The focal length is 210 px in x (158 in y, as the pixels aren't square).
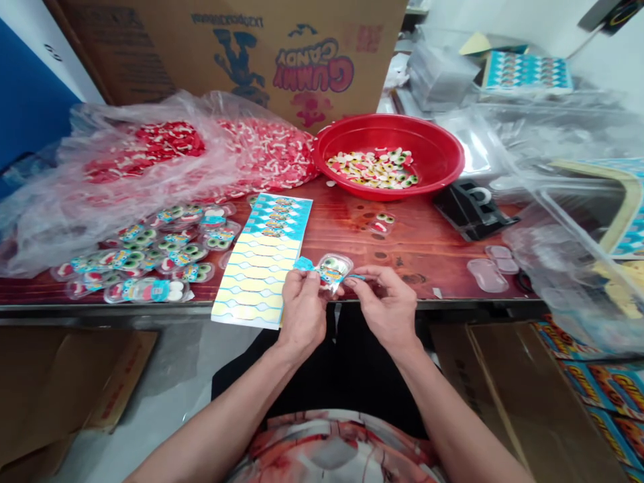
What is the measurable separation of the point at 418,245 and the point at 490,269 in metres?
0.139

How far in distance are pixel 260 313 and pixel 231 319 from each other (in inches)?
1.86

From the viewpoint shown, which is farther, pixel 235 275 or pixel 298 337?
pixel 235 275

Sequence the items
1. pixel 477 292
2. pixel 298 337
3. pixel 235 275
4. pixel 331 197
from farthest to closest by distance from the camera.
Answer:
pixel 331 197, pixel 477 292, pixel 235 275, pixel 298 337

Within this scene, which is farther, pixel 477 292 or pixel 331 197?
pixel 331 197

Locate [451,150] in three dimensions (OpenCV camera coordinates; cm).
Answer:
(27.1, -25.1, 45.3)

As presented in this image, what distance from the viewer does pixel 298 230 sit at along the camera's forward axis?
410mm

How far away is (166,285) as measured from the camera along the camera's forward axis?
32.9 centimetres

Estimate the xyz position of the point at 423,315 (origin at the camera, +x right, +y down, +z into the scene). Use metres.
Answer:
(0.420, 0.410, 0.866)

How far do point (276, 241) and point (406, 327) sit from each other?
0.267 metres

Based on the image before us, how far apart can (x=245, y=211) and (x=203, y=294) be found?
236 mm

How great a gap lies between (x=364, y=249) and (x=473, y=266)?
0.686 ft

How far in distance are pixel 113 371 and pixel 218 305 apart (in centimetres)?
89.6

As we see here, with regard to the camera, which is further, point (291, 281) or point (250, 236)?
point (250, 236)

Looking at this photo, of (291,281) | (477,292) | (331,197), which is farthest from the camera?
(331,197)

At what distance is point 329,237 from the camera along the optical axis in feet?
1.393

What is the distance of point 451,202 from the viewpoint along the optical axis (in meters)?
0.437

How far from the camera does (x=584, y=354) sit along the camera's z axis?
357 mm

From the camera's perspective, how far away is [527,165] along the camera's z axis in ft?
1.634

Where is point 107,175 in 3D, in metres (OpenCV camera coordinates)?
(-0.429, -0.175, 0.419)

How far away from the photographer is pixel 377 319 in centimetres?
24.2

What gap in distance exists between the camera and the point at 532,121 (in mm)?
531

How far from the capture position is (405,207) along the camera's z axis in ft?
1.587
